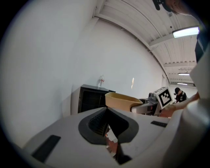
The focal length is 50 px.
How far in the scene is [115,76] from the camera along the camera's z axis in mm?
983

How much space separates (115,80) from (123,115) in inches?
37.11

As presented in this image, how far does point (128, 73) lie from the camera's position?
3.598 feet

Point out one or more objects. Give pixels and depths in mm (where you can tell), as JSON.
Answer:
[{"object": "person", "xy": [179, 95]}, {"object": "container", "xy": [120, 100], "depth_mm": 179}]

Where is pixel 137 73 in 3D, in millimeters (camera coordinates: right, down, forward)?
(855, -271, 1206)

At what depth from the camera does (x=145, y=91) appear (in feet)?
4.565

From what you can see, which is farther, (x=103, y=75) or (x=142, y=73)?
(x=142, y=73)

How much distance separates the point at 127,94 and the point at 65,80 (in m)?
1.308

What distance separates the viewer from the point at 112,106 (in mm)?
195

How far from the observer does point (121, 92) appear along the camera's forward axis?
1058mm

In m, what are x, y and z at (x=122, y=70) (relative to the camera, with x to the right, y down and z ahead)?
(0.339, -0.287, 1.026)

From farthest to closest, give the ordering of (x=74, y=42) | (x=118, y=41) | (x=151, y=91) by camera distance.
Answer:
1. (x=151, y=91)
2. (x=118, y=41)
3. (x=74, y=42)

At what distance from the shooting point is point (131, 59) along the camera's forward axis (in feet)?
3.615

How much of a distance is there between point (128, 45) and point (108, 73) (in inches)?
40.18

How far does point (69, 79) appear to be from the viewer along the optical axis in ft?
2.223

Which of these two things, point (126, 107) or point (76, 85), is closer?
point (126, 107)

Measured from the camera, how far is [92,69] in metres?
0.829

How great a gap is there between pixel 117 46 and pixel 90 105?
125.0 centimetres
